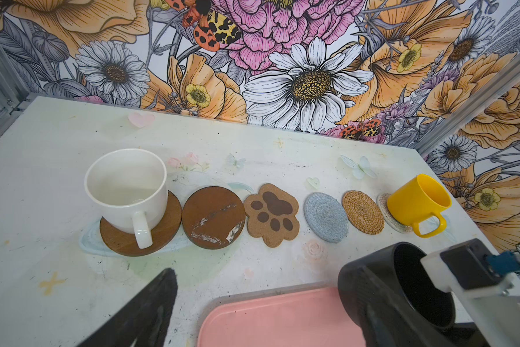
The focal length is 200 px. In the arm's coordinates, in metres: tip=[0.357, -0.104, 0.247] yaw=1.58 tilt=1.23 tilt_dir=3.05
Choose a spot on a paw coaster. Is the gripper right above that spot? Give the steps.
Paw coaster: pixel (272, 214)
Where the gripper would land: (214, 334)
Offset right in the picture ≈ 0.083 m
Offset up in the picture ≈ 0.174 m
Picture right, in the arm's axes = (cos(yaw), sin(yaw)) = (cos(1.58), sin(1.58)) = (-0.009, 1.000)
Picture up, in the arm's axes = (-sin(yaw), cos(yaw)) = (-1.000, -0.009)
Move = offset right × picture right + offset up × picture up = 0.083 × (-0.009, 1.000) + 0.174 × (-1.000, -0.009) = (-0.175, 0.081) m
Goal = tip + move = (0.357, -0.104) + (-0.175, 0.081) = (0.182, -0.023) m
Length of the move = √((-0.175)² + 0.081²) = 0.193 m
Lined up (within 0.02 m)? 0.193 ≥ 0.02, so no
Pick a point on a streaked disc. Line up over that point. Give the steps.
Streaked disc: pixel (213, 217)
Where the gripper would land: (214, 334)
Offset right in the picture ≈ -0.027 m
Offset up in the picture ≈ 0.148 m
Picture right, in the arm's axes = (cos(yaw), sin(yaw)) = (cos(1.58), sin(1.58)) = (-0.009, 1.000)
Picture up, in the arm's axes = (-sin(yaw), cos(yaw)) = (-1.000, -0.009)
Move = offset right × picture right + offset up × picture up = -0.027 × (-0.009, 1.000) + 0.148 × (-1.000, -0.009) = (-0.148, -0.028) m
Goal = tip + move = (0.357, -0.104) + (-0.148, -0.028) = (0.209, -0.132) m
Length of the move = √((-0.148)² + (-0.028)²) = 0.151 m
Lined up before the move (within 0.02 m)? 0.151 ≥ 0.02, so no
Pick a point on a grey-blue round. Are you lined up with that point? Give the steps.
Grey-blue round: pixel (325, 217)
Where the gripper would land: (214, 334)
Offset right in the picture ≈ 0.204 m
Offset up in the picture ≈ 0.187 m
Picture right, in the arm's axes = (cos(yaw), sin(yaw)) = (cos(1.58), sin(1.58)) = (-0.009, 1.000)
Picture up, in the arm's axes = (-sin(yaw), cos(yaw)) = (-1.000, -0.009)
Move = offset right × picture right + offset up × picture up = 0.204 × (-0.009, 1.000) + 0.187 × (-1.000, -0.009) = (-0.189, 0.202) m
Goal = tip + move = (0.357, -0.104) + (-0.189, 0.202) = (0.168, 0.098) m
Length of the move = √((-0.189)² + 0.202²) = 0.277 m
Lined up (within 0.02 m)? 0.277 ≥ 0.02, so no
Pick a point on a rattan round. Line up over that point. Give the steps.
Rattan round: pixel (362, 212)
Where the gripper would land: (214, 334)
Offset right in the picture ≈ 0.311 m
Offset up in the picture ≈ 0.218 m
Picture right, in the arm's axes = (cos(yaw), sin(yaw)) = (cos(1.58), sin(1.58)) = (-0.009, 1.000)
Picture up, in the arm's axes = (-sin(yaw), cos(yaw)) = (-1.000, -0.009)
Move = offset right × picture right + offset up × picture up = 0.311 × (-0.009, 1.000) + 0.218 × (-1.000, -0.009) = (-0.221, 0.309) m
Goal = tip + move = (0.357, -0.104) + (-0.221, 0.309) = (0.136, 0.205) m
Length of the move = √((-0.221)² + 0.309²) = 0.380 m
Lined up before the move (within 0.02 m)? 0.380 ≥ 0.02, so no
